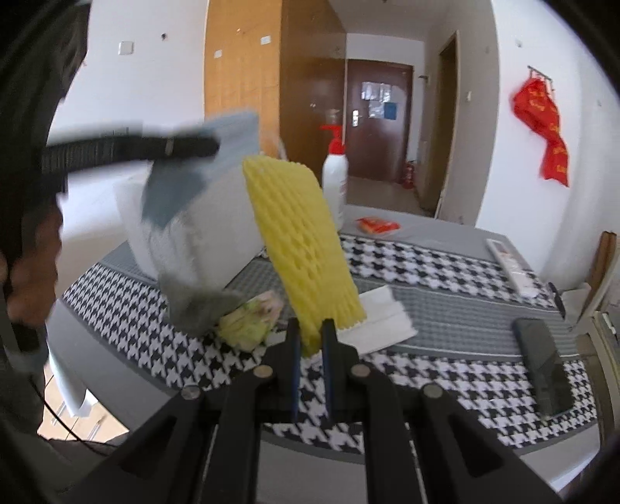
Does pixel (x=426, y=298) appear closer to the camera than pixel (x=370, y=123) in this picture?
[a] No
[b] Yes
[b] Yes
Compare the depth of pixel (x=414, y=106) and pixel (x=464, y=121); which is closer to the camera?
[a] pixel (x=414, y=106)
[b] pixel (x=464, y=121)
[b] pixel (x=464, y=121)
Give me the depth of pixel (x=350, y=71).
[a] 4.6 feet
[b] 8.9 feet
[b] 8.9 feet
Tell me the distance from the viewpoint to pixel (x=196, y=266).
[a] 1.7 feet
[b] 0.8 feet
[b] 0.8 feet
